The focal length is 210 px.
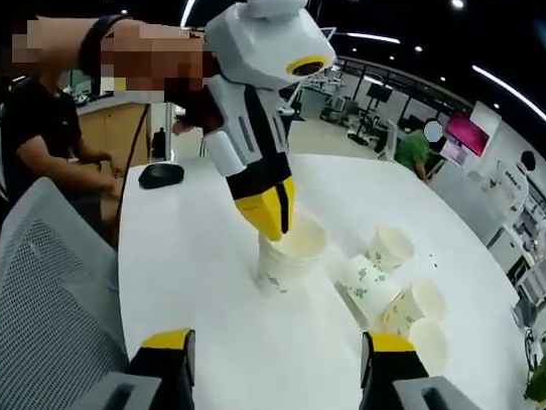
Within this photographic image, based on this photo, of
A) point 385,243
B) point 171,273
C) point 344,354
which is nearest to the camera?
point 344,354

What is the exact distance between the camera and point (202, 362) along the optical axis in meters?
0.17

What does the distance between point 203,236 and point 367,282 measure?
248mm

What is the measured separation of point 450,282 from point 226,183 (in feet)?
1.92

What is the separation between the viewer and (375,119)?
13.578 feet

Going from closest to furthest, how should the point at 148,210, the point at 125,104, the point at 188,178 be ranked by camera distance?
the point at 148,210 < the point at 188,178 < the point at 125,104

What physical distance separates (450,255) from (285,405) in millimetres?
595

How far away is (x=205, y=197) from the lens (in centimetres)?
39.2

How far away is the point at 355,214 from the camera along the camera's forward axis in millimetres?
466

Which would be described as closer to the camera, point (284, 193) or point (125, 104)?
point (284, 193)

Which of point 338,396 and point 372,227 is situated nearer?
point 338,396

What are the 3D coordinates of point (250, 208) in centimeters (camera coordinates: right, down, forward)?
(-1.6, 0.2, 15.2)

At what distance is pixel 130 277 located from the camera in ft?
0.74

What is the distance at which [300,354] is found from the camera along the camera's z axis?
0.655ft

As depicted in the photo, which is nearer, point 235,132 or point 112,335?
point 235,132

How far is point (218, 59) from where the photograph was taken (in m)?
0.11

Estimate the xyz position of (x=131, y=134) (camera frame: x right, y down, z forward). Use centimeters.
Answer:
(-110.9, -58.8, 132.8)

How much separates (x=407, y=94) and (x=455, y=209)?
4763 millimetres

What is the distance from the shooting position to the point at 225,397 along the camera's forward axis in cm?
14.2

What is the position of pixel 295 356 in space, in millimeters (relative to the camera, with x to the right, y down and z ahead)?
(26, 173, 197)

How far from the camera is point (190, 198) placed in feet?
1.25

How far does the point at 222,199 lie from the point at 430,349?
40.7 cm

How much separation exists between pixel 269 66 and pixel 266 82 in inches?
1.00
